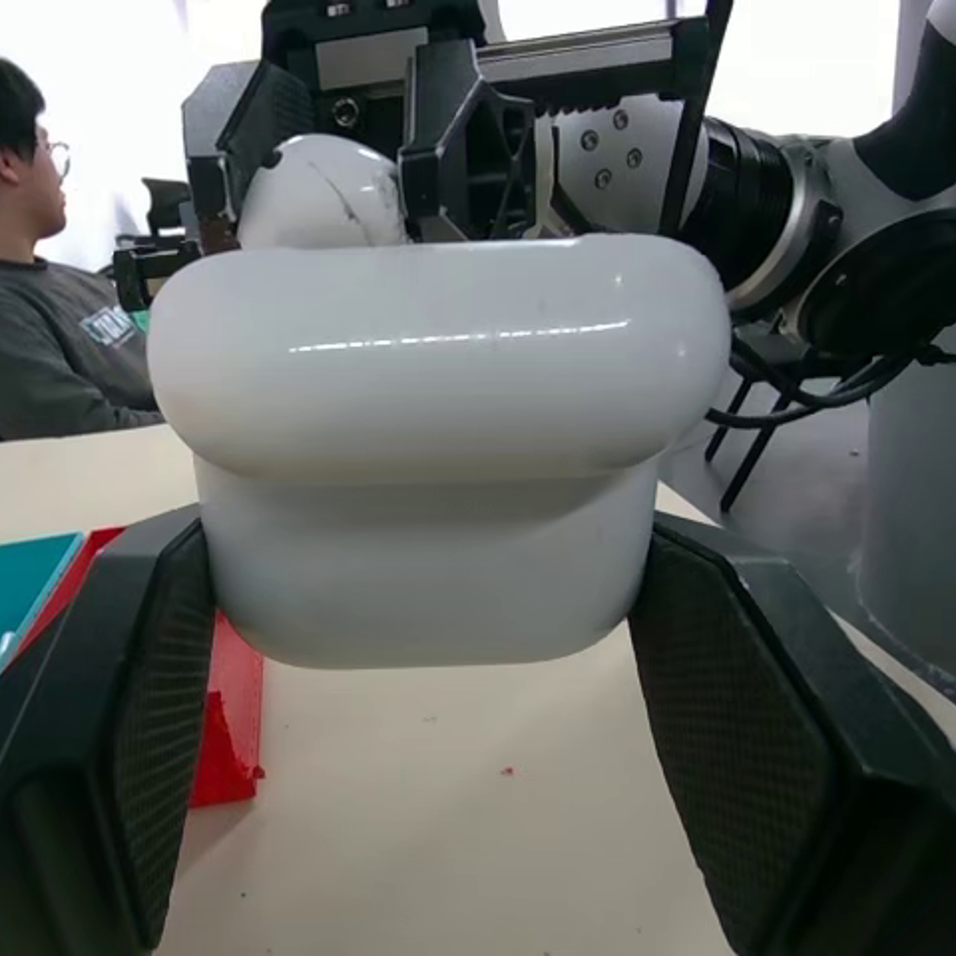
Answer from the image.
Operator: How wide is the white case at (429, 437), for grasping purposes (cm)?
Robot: about 4.8 cm
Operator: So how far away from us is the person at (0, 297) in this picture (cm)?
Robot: about 95.8 cm
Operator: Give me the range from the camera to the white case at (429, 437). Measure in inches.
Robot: about 2.8 in
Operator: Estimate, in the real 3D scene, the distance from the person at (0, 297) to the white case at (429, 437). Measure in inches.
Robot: about 40.1 in
